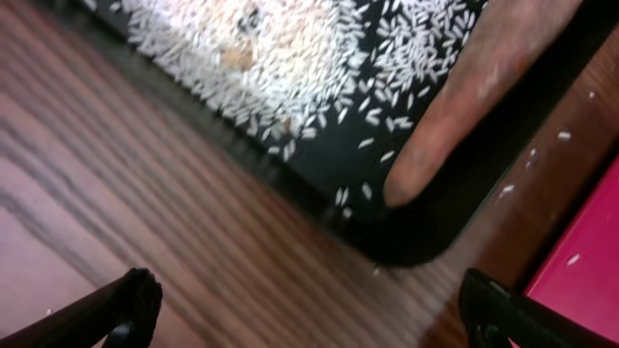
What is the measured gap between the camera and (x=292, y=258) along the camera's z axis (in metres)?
0.149

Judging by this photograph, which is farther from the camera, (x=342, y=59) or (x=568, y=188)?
(x=568, y=188)

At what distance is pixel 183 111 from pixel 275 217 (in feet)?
0.207

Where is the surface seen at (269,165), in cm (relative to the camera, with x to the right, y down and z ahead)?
(-1.8, -0.4, 14.4)

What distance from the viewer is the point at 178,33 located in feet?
0.445

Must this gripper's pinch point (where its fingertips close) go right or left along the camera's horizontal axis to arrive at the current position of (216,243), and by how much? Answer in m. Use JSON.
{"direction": "left", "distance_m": 0.042}

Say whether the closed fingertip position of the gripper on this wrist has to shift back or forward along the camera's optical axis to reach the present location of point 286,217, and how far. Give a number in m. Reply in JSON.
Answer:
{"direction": "forward", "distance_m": 0.053}

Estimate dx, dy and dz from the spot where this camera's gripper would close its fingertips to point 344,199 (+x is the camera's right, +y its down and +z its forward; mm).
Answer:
(17, -22, 52)

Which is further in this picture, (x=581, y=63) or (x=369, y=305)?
(x=369, y=305)

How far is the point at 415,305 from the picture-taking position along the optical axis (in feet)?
0.514

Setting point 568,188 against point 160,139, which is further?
point 568,188

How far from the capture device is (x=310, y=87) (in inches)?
5.62

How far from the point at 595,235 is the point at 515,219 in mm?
45

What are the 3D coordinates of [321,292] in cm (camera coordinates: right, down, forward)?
(0.6, 5.6, 15.1)

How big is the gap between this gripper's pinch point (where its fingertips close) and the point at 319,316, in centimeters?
6.6

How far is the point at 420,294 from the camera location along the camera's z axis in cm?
15.7

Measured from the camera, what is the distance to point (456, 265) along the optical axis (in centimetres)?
15.8

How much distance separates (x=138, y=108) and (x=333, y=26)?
0.312 feet

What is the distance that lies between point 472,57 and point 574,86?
77mm

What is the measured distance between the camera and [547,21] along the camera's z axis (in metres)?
0.123

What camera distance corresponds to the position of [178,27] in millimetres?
136

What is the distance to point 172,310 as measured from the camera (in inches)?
5.62

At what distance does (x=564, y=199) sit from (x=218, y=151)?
180 mm

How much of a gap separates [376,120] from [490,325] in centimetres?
9.5

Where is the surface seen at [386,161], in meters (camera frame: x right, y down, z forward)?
(0.036, -0.006, 0.149)
